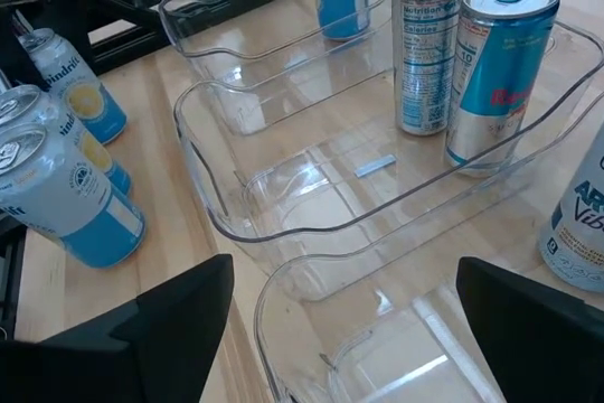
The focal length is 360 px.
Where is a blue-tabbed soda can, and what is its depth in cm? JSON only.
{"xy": [503, 27], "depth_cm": 20.2}
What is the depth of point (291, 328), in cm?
25.7
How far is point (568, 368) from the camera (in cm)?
6.6
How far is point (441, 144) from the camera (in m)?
0.331
